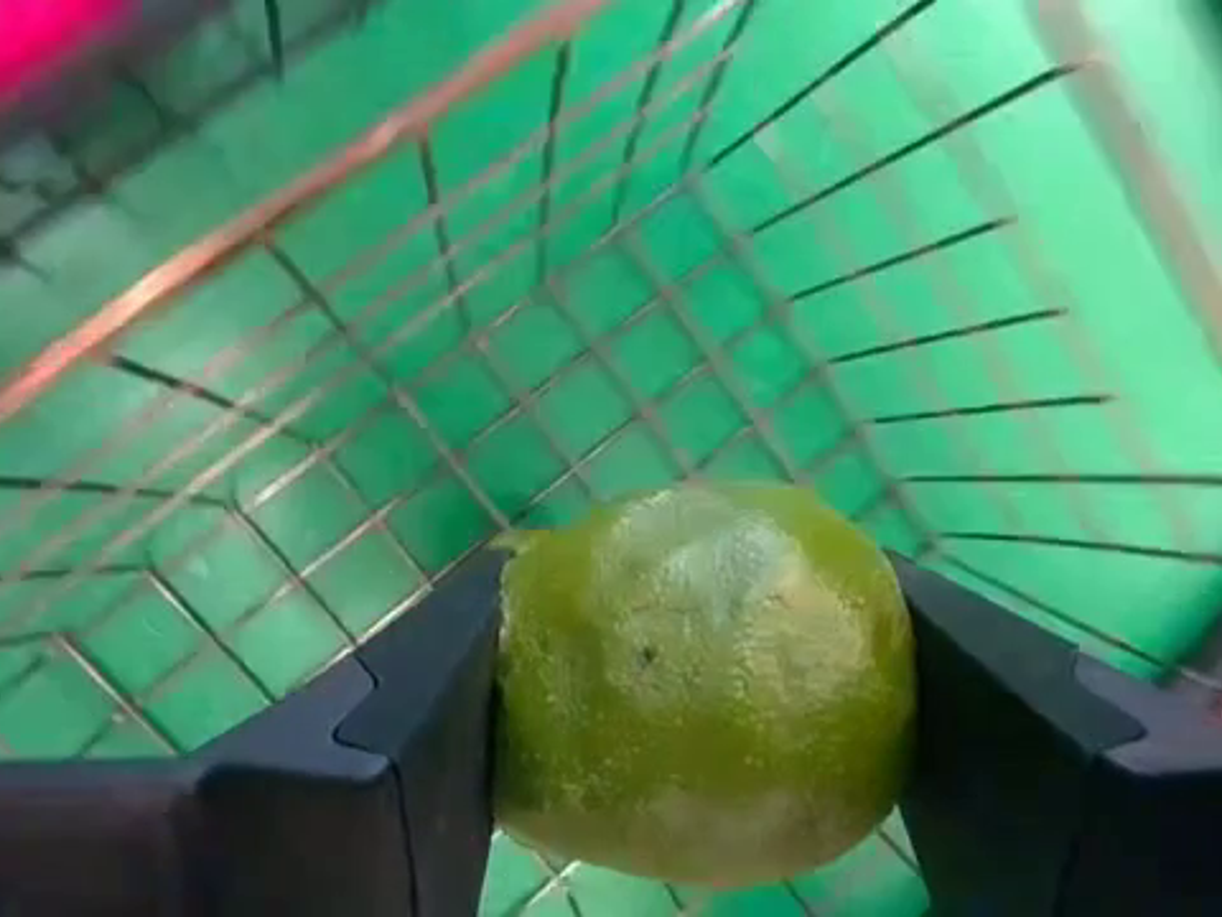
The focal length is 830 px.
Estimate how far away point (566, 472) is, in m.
0.264
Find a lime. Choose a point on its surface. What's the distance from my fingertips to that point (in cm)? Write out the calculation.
Where the fingertips would meet: pixel (710, 603), depth: about 10.9 cm
Lime: pixel (709, 661), depth: about 7.8 cm
Forward = object depth - fingertip depth = 7.8 - 10.9 = -3.1 cm
Right of the fingertips: about -0.3 cm
Down from the fingertips: about 0.0 cm
Straight-line distance = sqrt(forward^2 + right^2 + down^2) = sqrt((-3.1)^2 + (-0.3)^2 + 0.0^2) = 3.1 cm
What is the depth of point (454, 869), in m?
0.074
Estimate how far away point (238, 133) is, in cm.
23.4
